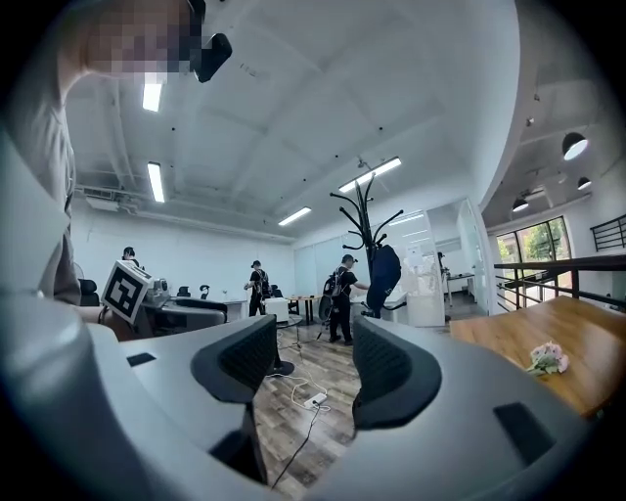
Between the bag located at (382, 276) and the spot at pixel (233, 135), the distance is 3.21 m.
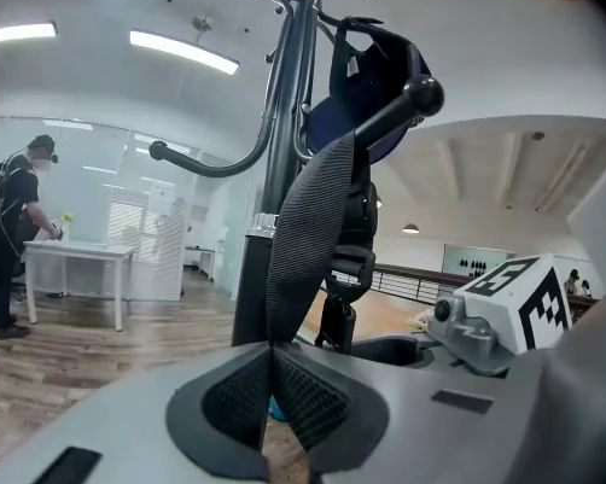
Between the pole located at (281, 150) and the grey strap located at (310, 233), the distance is 0.10 m.
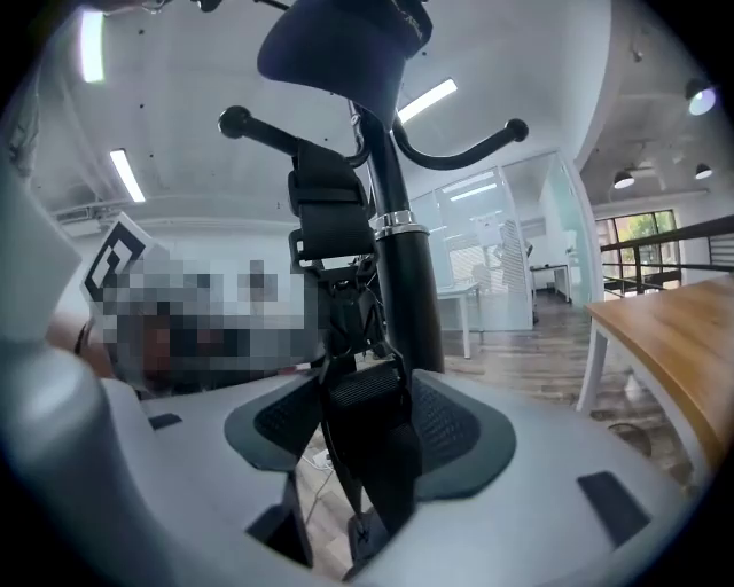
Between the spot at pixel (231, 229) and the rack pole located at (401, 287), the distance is 4.69 m.
